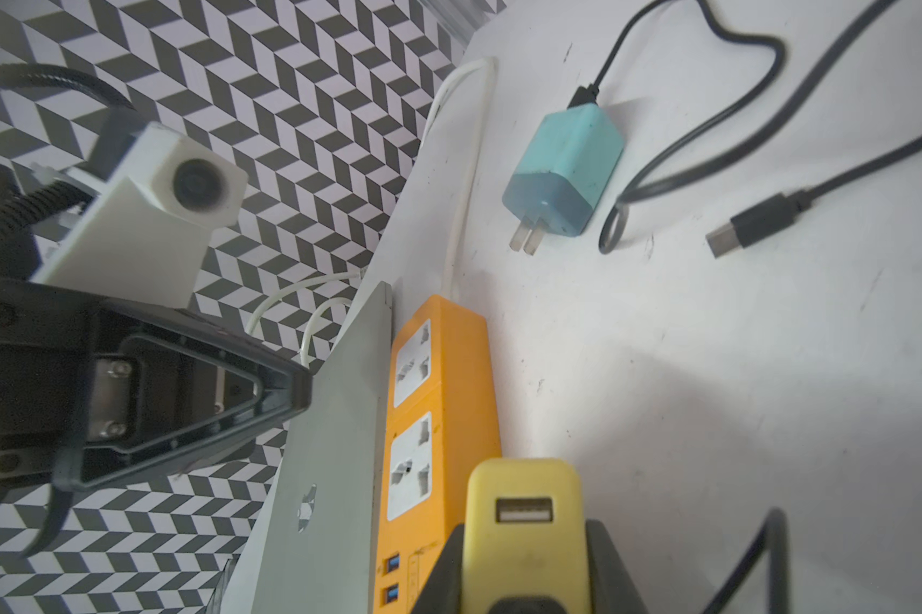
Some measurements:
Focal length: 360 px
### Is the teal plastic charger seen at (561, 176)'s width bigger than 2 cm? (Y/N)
Y

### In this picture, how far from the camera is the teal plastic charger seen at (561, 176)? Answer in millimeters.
approx. 149 mm

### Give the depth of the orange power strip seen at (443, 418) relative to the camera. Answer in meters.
approx. 0.142 m

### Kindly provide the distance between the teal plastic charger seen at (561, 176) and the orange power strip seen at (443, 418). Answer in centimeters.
approx. 10.4 cm

